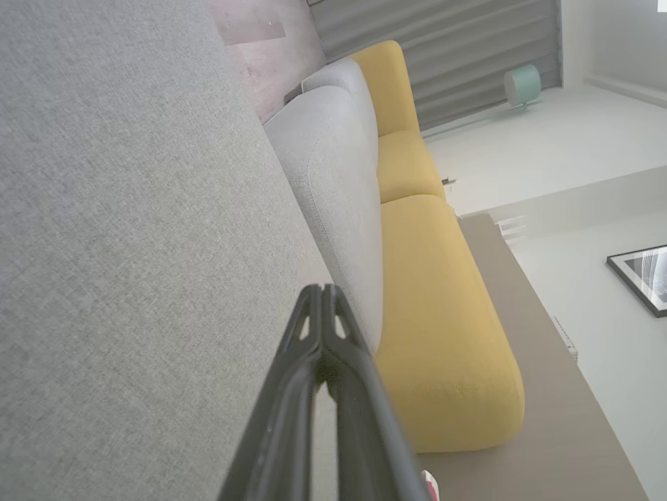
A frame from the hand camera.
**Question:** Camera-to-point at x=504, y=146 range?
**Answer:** Around 8.8 ft

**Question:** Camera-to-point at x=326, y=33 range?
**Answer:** Around 10.8 ft

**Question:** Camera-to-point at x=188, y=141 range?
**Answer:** Around 0.7 ft

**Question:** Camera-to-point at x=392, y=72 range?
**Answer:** Around 8.7 ft

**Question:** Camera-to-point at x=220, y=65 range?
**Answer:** Around 1.0 ft

